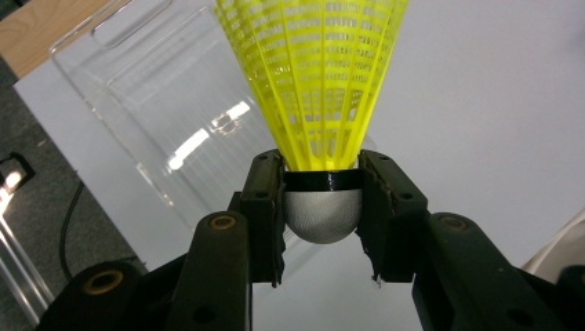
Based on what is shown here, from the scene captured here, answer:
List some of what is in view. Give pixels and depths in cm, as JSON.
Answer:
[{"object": "tray", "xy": [137, 104], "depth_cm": 32.6}]

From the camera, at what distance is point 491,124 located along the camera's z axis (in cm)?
32.7

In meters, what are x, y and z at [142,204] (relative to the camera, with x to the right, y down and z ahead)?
(-0.159, 0.041, 0.316)

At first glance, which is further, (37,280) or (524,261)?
(37,280)

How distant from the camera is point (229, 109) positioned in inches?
12.82

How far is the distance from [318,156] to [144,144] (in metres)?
0.294

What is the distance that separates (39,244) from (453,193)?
117.0 cm

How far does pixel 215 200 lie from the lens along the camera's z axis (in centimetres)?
31.6

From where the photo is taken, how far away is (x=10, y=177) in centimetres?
96.0

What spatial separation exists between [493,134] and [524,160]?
0.144 ft

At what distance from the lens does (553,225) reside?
0.316 meters

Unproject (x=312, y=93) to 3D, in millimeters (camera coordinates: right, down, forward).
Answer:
(5, -18, 76)

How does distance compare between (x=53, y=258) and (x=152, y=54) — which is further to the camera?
(x=53, y=258)

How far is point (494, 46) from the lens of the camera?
1.108 ft

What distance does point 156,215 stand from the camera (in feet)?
1.033

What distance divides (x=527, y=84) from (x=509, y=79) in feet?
0.068

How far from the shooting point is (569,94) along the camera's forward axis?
0.332m

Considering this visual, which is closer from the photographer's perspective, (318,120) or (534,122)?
(318,120)
